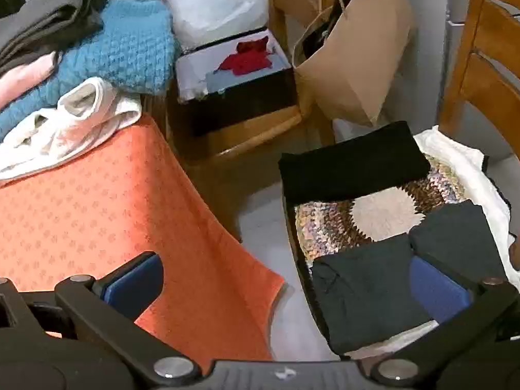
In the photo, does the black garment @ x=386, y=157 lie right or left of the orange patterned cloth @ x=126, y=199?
Right.
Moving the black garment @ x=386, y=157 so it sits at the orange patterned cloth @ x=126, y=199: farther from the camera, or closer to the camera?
Closer.
